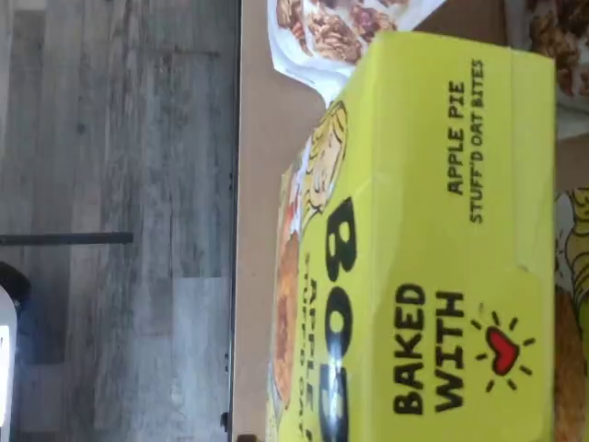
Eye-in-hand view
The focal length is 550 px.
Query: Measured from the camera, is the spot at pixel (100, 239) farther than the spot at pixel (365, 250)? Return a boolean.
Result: True
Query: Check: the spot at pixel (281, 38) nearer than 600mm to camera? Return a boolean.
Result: True
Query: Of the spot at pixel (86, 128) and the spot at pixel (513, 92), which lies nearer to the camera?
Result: spot at pixel (513, 92)
